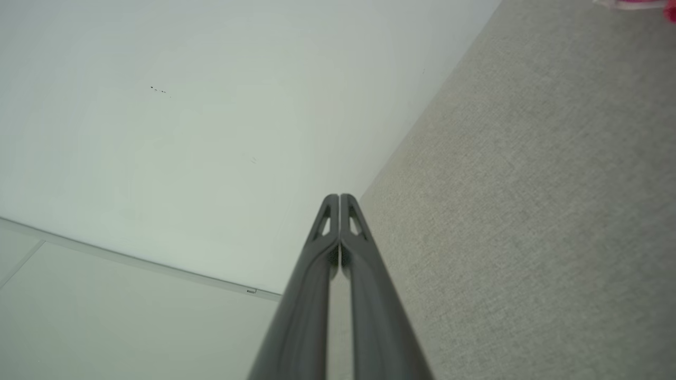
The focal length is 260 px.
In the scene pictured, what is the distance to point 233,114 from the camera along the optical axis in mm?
626

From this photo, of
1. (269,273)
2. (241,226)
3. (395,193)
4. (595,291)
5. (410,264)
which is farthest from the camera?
(269,273)

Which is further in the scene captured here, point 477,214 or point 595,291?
point 477,214

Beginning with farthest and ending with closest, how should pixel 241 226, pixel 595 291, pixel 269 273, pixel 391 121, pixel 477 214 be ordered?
pixel 269 273 > pixel 241 226 > pixel 391 121 > pixel 477 214 > pixel 595 291

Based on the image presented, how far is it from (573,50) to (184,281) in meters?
1.27

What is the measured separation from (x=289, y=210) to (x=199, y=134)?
329mm

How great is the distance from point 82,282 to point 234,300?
20.44 inches

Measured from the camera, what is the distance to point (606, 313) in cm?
12.2

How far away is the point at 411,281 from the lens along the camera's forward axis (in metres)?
0.26

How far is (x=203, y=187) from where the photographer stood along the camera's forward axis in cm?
76.9

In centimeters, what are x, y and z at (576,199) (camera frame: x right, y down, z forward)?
(14.5, 0.7, 15.1)

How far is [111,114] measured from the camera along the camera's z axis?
63.7 cm

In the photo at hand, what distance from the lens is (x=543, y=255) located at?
157 mm

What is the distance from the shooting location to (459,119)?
29.3 centimetres

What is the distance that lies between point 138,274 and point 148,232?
0.661ft

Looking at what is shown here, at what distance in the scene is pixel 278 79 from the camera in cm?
57.2

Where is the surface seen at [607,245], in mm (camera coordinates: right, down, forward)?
(144, 31, 131)

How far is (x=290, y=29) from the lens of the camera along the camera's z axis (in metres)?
0.51

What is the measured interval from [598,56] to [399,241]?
23.5cm

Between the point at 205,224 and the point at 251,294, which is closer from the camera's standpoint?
the point at 205,224

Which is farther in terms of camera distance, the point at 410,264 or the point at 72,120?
the point at 72,120

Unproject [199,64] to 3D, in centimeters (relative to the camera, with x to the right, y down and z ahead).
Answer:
(-30.1, -27.2, 55.9)

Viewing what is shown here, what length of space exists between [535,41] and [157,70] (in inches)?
27.20
